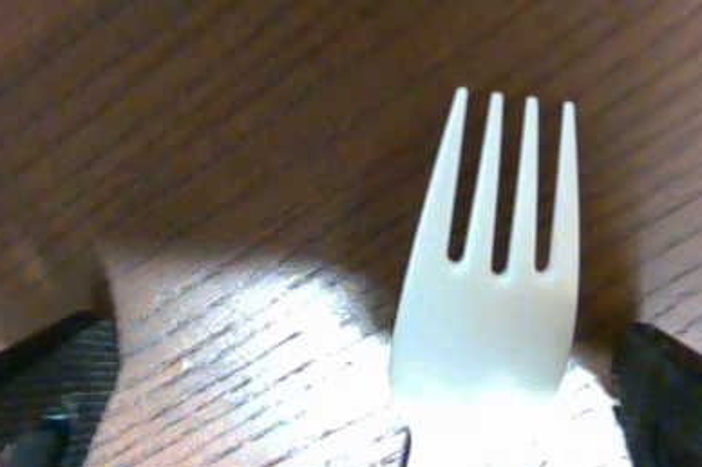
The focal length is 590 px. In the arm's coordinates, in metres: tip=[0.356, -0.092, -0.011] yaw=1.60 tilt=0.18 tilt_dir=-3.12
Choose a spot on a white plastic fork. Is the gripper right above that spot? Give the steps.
White plastic fork: pixel (483, 330)
Going straight down, the gripper lands at: (358, 359)
Gap right in the image ≈ 0.019 m
Gap up in the image ≈ 0.008 m
Image right, in the arm's axes = (cos(yaw), sin(yaw)) = (cos(1.60), sin(1.60)) = (-0.029, 1.000)
Image up, in the arm's axes = (-sin(yaw), cos(yaw)) = (-1.000, -0.029)
Move = gap right × image right + gap up × image up = 0.019 × (-0.029, 1.000) + 0.008 × (-1.000, -0.029) = (-0.009, 0.019) m
New position = tip + move = (0.356, -0.092) + (-0.009, 0.019) = (0.347, -0.073) m
Distance to move = √((-0.009)² + 0.019²) = 0.021 m
Lined up (within 0.02 m)? 0.021 ≥ 0.02, so no
